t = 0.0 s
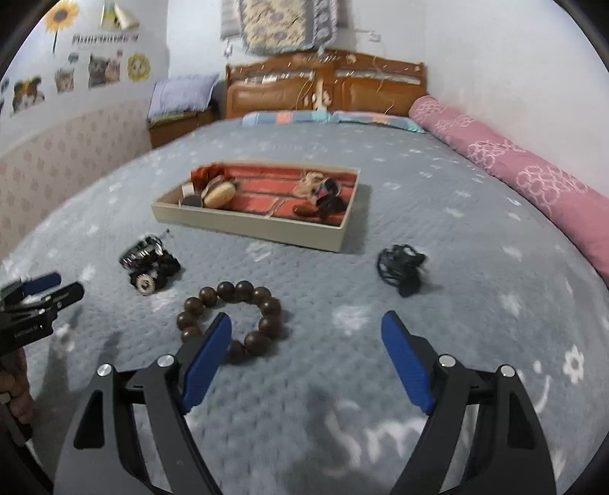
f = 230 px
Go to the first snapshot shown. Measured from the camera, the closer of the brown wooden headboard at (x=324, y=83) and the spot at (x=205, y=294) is the spot at (x=205, y=294).
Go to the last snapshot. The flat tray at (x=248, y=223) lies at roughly 12 in from the camera.
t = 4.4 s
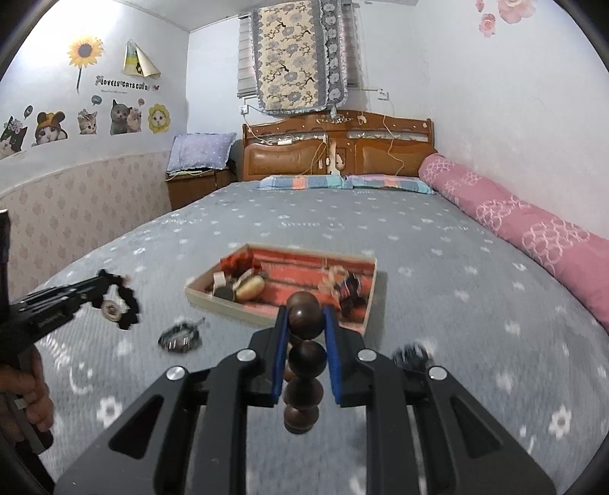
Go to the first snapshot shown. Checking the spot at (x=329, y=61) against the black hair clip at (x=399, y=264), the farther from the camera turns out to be the spot at (x=329, y=61).
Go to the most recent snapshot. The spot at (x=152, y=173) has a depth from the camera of 68 in.
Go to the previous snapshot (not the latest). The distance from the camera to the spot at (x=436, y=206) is 15 in.
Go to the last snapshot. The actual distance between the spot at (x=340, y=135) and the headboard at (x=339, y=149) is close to 6 in.
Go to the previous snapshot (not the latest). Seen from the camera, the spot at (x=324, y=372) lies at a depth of 6 in.
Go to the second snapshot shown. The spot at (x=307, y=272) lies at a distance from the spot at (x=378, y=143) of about 69 in.
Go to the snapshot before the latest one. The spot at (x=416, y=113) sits 54 in from the camera.
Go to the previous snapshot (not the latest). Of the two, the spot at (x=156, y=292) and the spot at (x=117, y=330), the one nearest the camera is the spot at (x=117, y=330).
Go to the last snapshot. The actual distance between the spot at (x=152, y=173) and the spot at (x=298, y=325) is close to 89 in.
